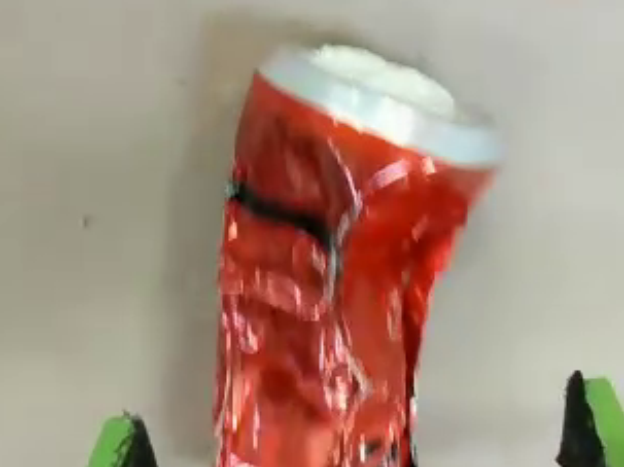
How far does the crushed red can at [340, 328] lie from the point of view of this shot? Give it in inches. About 5.8 in
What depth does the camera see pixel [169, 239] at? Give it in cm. About 18.0 cm
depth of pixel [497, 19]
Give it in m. About 0.171 m
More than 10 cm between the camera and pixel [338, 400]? Yep
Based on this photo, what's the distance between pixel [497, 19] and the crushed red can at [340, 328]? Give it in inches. About 3.3 in
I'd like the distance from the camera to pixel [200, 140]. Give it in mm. About 171 mm
